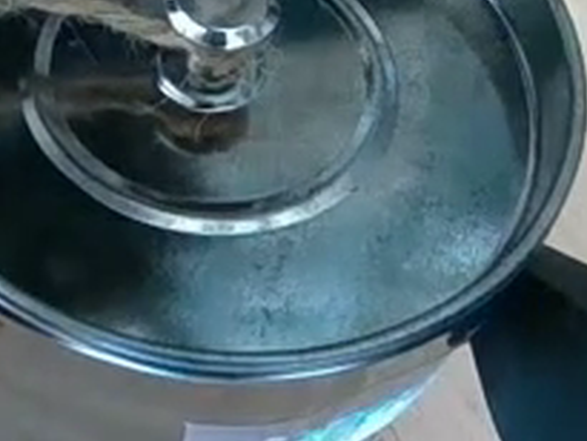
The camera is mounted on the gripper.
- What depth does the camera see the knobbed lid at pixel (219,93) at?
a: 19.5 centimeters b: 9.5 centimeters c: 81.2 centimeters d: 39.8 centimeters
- b
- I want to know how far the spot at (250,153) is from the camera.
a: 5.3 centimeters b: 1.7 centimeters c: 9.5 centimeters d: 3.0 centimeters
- c
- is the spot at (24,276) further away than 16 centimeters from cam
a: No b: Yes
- a
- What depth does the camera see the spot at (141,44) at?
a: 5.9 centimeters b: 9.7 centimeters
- b
